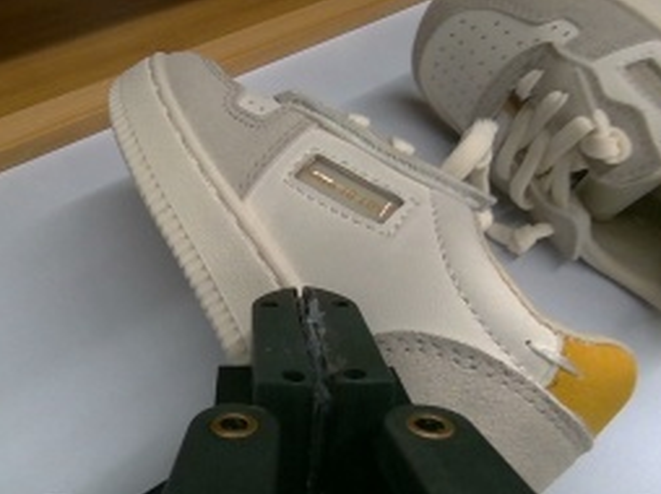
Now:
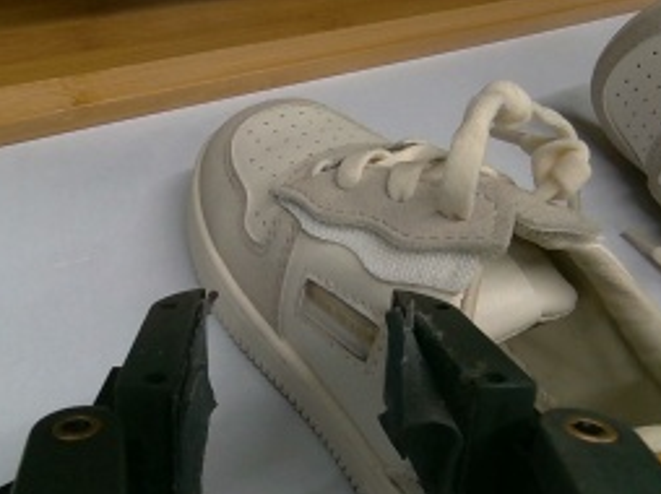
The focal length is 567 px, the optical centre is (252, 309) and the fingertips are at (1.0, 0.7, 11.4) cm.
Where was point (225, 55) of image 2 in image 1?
[49, 107]
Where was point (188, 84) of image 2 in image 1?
[14, 143]
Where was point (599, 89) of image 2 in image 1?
[418, 75]
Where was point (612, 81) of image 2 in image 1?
[425, 66]
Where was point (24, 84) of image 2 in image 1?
out of view
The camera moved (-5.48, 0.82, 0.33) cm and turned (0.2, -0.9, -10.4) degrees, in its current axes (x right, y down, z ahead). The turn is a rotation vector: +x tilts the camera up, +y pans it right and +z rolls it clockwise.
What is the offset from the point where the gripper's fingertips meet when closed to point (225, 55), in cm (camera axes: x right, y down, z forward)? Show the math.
In image 1: (49, 107)
Lens distortion: small
Without the rotation = (49, 107) rotated by (-0.2, 0.9, 10.4) degrees = (98, 78)
Disparity in x = 98 - 225 = -127 px
Pixels from centre = 98 - 252 = -154 px
Depth = (focal length * move right - pixels from centre * move ahead) / disparity = (567 * (-5.48) - (-154) * 0.33) / (-127) = (-3107.16 - (-50.82)) / (-127) = -3056.34 / (-127) = 24.1 cm
Right of the camera = (x - centre x) * depth / focal length = (225 - 252) * 24.1 / 567 = -1.1 cm
Down from the camera = (y - centre y) * depth / focal length = (55 - 309) * 24.1 / 567 = -10.8 cm
From the fingertips = (right, down, depth) - fingertips = (-1.1, -10.8, 24.1) - (1.0, 0.7, 11.4) = (-2.1, -11.5, 12.7) cm
Would closing now pinch that exact spot? no
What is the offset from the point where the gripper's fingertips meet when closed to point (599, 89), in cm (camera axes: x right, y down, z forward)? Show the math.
In image 1: (418, 75)
Lens distortion: small
Without the rotation = (418, 75) rotated by (-0.2, 0.9, 10.4) degrees = (467, 111)
Disparity in x = 467 - 599 = -132 px
Pixels from centre = 467 - 252 = 215 px
Depth = (focal length * move right - pixels from centre * move ahead) / disparity = (567 * (-5.48) - 215 * 0.33) / (-132) = (-3107.16 - 70.95) / (-132) = -3178.11 / (-132) = 24.1 cm
Right of the camera: about 14.9 cm
Down from the camera: about -9.5 cm
From the fingertips = (right, down, depth) - fingertips = (14.9, -9.5, 24.1) - (1.0, 0.7, 11.4) = (13.9, -10.2, 12.7) cm
Would closing now pinch that exact spot? no
